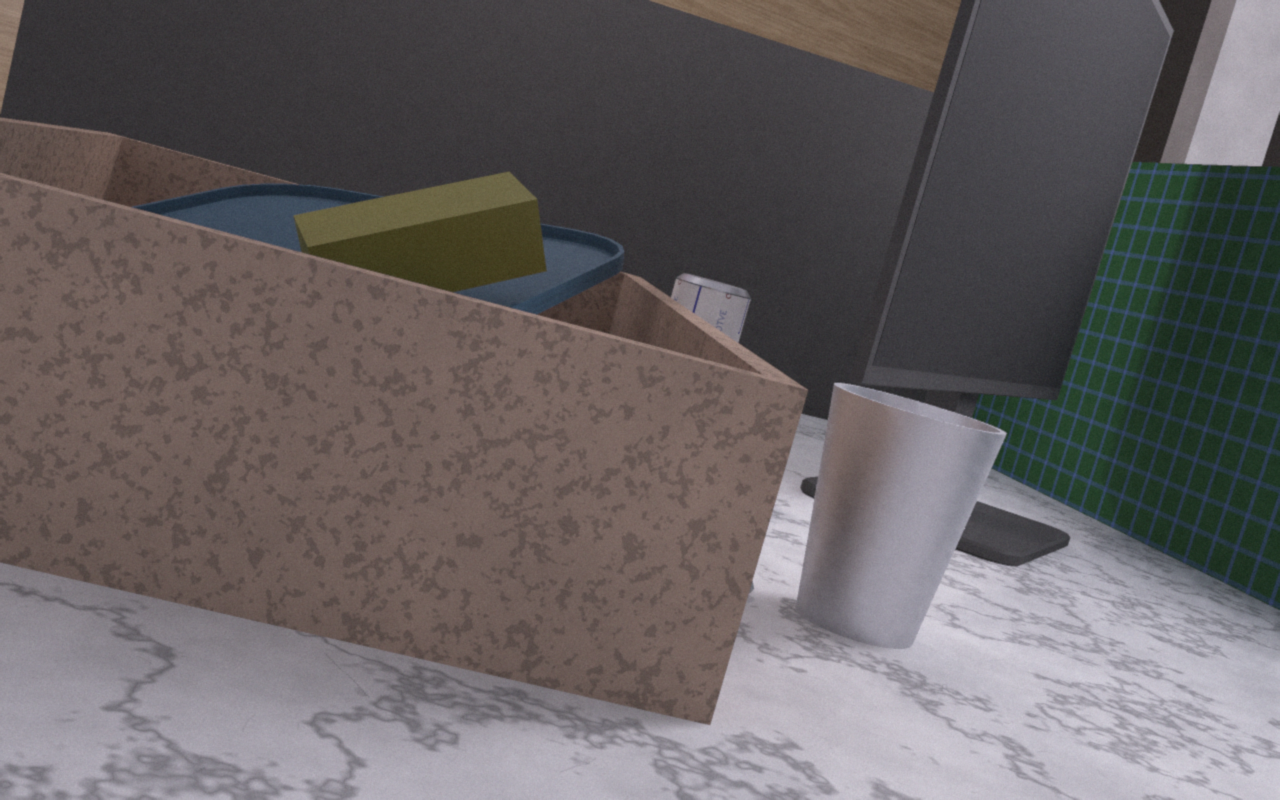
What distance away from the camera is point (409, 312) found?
0.442 m

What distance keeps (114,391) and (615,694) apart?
0.191m

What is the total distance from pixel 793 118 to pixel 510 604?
3.733 feet

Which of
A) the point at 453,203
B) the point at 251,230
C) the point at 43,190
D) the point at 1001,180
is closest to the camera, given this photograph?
the point at 43,190

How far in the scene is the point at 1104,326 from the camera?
1.407 meters

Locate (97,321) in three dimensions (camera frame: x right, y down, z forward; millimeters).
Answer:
(-170, -25, 433)

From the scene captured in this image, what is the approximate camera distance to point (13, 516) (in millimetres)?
440

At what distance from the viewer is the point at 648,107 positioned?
1.473 m

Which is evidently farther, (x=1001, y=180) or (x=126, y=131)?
(x=126, y=131)

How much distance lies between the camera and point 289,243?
80.2cm

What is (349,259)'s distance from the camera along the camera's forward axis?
2.139 feet

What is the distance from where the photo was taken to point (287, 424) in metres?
0.443

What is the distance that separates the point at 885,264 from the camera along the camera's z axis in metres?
0.797

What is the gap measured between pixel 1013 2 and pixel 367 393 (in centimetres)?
55.5

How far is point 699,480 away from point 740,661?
127mm

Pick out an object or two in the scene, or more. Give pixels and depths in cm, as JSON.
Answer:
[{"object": "monitor", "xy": [1011, 215], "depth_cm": 97.4}, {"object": "cup", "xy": [888, 512], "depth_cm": 62.3}]

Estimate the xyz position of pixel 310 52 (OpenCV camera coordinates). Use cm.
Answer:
(-33.1, -34.9, 138.6)

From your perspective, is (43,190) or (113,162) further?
(113,162)
